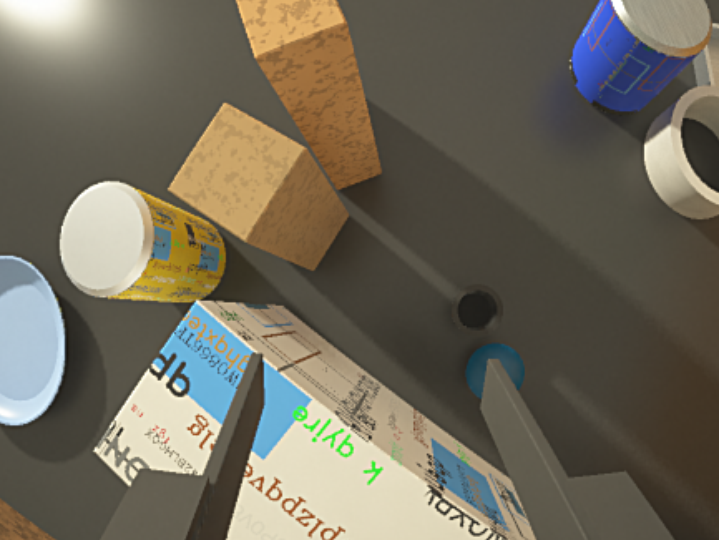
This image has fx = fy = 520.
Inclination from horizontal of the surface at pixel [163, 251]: 90 degrees
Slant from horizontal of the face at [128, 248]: 0 degrees
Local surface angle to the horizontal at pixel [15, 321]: 0 degrees
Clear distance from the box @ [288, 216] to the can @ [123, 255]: 2.9 cm
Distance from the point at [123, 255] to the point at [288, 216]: 9.5 cm
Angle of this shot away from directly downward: 7 degrees
